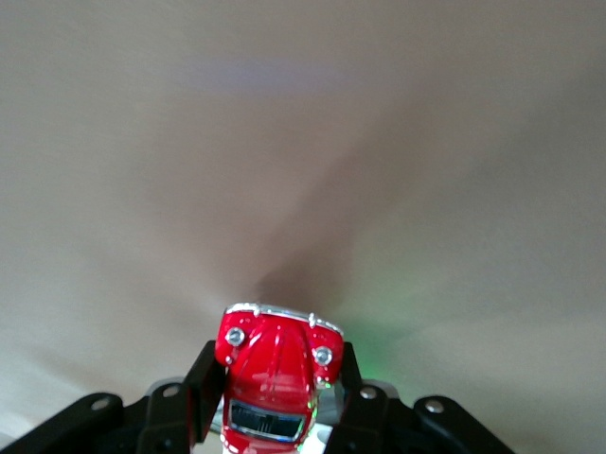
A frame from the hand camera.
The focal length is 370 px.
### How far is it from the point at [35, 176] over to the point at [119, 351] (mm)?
157

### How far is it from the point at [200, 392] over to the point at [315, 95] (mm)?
101

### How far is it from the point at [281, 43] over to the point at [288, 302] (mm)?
109

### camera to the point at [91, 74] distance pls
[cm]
10.3

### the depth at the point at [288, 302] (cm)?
16.5

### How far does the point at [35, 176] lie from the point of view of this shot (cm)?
14.0

